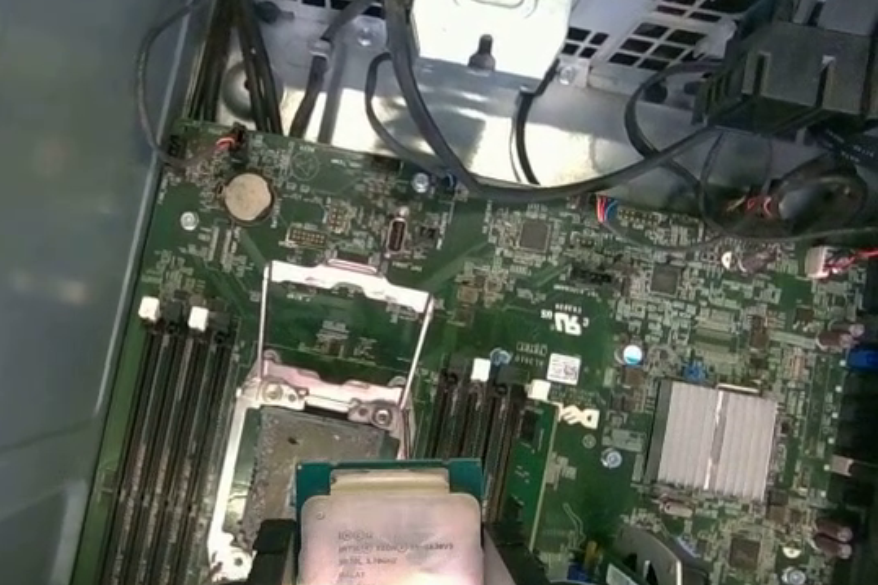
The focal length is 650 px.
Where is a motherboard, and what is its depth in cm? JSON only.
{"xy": [336, 307], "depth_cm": 27.4}
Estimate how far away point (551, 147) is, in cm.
29.0
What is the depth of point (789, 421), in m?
0.268
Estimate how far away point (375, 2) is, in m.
0.272
